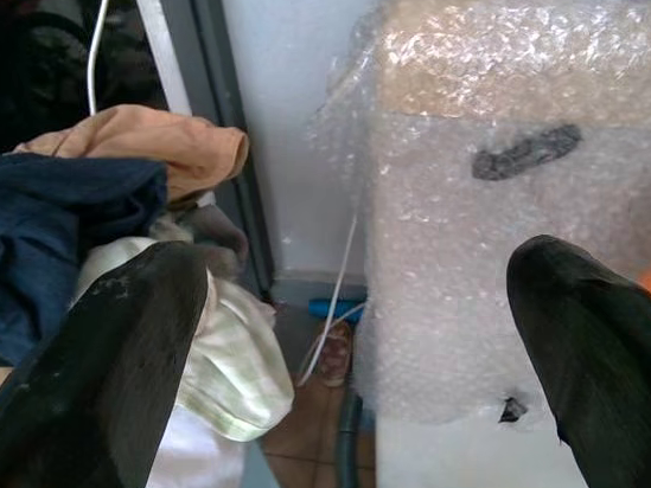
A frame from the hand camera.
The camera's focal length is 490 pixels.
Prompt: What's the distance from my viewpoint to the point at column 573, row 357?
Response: Looks like 77 mm.

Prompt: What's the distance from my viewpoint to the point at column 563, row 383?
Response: Looks like 81 mm.

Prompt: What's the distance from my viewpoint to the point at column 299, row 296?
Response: Looks like 959 mm.

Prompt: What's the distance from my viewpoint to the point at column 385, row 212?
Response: Looks like 295 mm.

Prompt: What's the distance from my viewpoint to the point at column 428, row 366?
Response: Looks like 351 mm.

